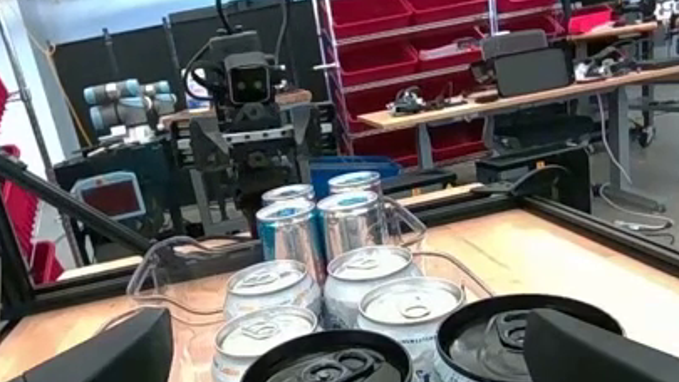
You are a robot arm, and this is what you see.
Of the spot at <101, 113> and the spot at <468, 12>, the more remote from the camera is the spot at <468, 12>.
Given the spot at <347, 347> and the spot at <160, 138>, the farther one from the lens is the spot at <160, 138>.
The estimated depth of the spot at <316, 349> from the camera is 0.19 m.
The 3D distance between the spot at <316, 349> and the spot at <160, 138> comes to 2.69 m.
